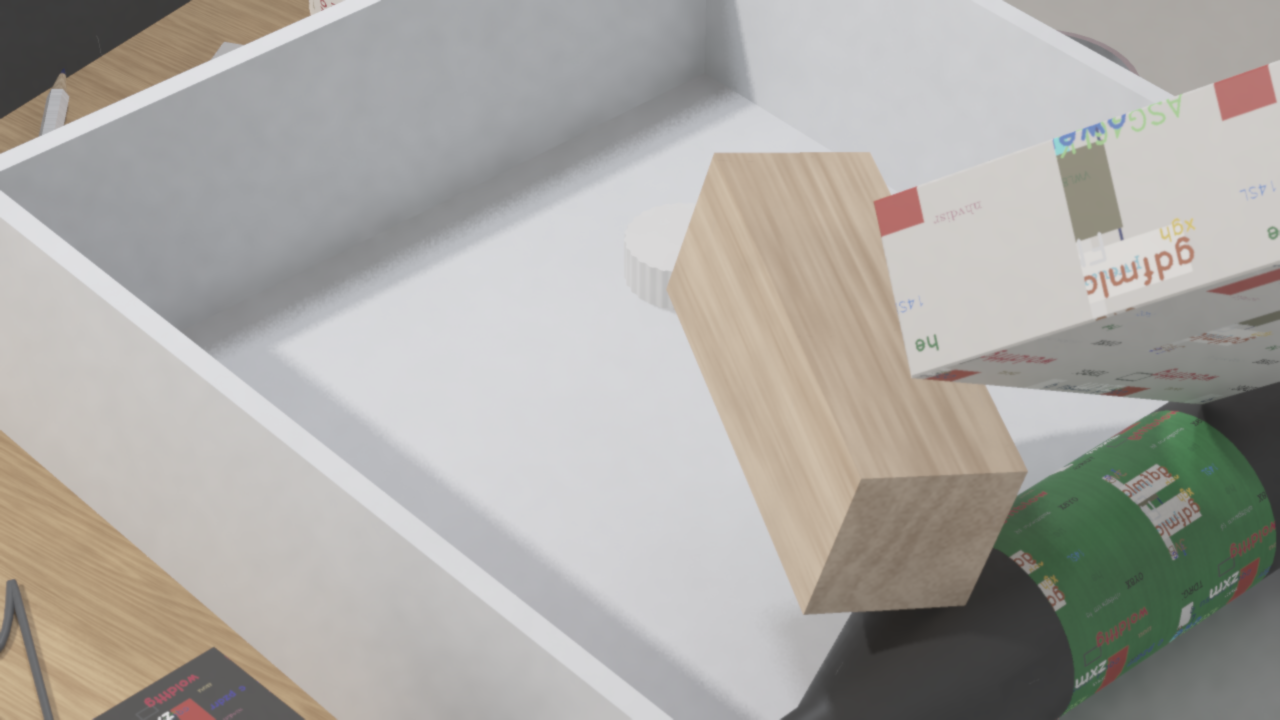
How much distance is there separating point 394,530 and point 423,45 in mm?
352

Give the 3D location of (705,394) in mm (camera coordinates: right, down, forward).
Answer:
(27, 14, 1413)

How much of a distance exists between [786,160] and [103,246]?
30.9 centimetres

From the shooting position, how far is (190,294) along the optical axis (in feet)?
4.72

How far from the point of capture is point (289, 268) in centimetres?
147.2

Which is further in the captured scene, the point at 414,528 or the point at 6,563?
the point at 6,563

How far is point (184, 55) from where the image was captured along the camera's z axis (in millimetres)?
1617

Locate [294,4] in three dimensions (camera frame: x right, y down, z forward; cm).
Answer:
(-16.7, -17.1, 165.3)

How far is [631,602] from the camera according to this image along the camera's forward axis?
4.308 ft

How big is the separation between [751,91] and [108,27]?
0.36 meters

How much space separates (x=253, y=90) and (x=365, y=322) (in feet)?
0.37

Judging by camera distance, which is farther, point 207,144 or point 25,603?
point 207,144

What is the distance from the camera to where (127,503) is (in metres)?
1.33

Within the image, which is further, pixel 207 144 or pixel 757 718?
pixel 207 144

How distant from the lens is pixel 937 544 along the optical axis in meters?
1.17

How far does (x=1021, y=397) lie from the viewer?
141.2 cm

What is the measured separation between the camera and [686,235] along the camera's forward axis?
1.26 m
